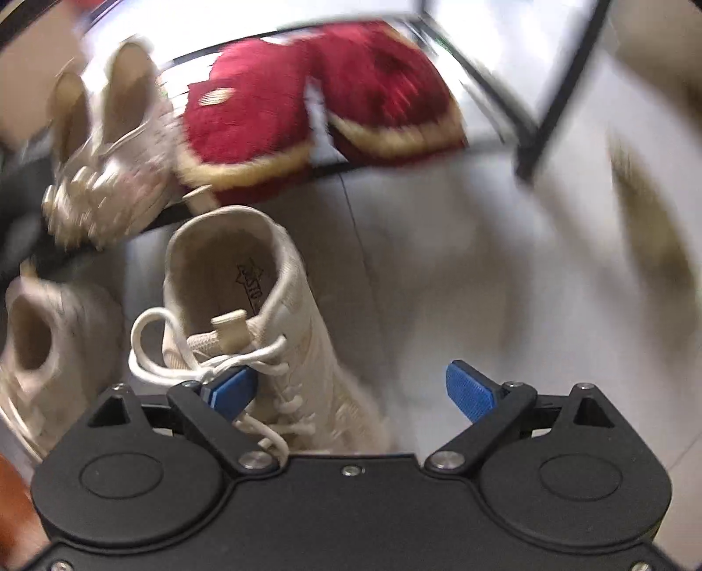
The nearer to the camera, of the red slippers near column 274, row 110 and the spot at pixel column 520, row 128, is the red slippers near column 274, row 110.
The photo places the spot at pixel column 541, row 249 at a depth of 28 cm.
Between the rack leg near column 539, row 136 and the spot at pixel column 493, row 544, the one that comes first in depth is the spot at pixel column 493, row 544.
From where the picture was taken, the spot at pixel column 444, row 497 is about 5 cm away.
